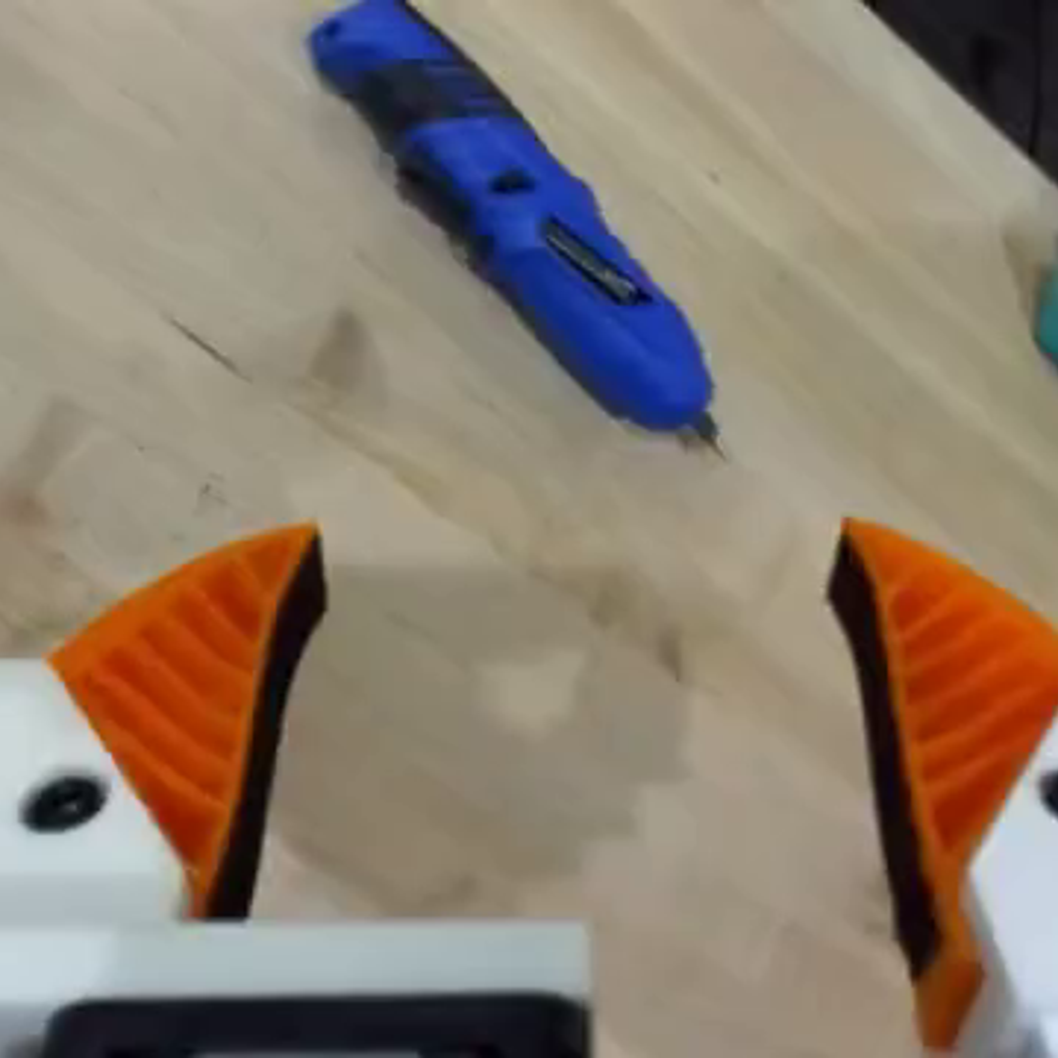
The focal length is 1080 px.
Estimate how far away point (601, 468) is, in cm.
45.2
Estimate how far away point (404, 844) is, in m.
0.416
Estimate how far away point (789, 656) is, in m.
0.473
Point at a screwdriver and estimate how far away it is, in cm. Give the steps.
Pixel: (521, 204)
Opposite edges: (475, 268), (578, 176)
Apparent size = sqrt((578 - 475)^2 + (268 - 176)^2) = 138 px
Physical size: about 5.4 cm
Depth = focal length * physical size / apparent size = 1080 * 5.4 / 138 = 42.3 cm
